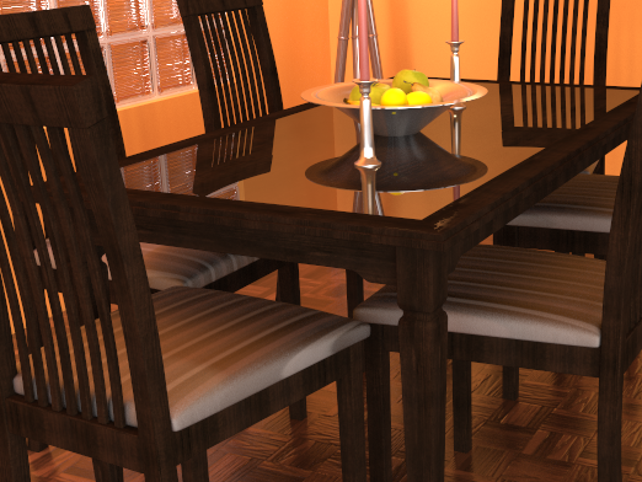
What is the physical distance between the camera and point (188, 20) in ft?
7.88

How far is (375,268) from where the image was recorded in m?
1.45

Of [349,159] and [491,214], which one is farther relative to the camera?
[349,159]

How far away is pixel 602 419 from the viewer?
4.94 feet

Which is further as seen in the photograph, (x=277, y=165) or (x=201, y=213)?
(x=277, y=165)

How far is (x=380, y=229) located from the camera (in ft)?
4.53

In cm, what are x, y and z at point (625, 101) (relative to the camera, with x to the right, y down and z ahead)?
(63, -29, 222)

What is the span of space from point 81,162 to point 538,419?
123 cm

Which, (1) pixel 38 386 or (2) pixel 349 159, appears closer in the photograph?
(1) pixel 38 386

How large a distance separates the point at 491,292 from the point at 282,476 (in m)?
0.59

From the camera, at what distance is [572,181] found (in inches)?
88.2

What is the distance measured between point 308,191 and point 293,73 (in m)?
2.18

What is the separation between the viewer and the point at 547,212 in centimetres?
206

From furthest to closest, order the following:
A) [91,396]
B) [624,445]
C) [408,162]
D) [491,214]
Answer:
[624,445], [408,162], [491,214], [91,396]

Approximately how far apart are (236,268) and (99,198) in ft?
2.36

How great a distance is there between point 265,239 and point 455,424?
2.16 feet

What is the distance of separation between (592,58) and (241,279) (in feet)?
6.23

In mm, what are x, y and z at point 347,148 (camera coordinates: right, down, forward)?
(46, -158, 1867)

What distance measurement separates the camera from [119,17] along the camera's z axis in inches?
117

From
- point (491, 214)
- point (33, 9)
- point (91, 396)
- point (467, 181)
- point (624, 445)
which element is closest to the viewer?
point (91, 396)

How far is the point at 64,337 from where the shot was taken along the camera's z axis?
4.40ft

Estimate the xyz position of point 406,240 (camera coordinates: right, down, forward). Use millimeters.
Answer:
(107, -1, 1360)

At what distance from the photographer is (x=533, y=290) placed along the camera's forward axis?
1593mm
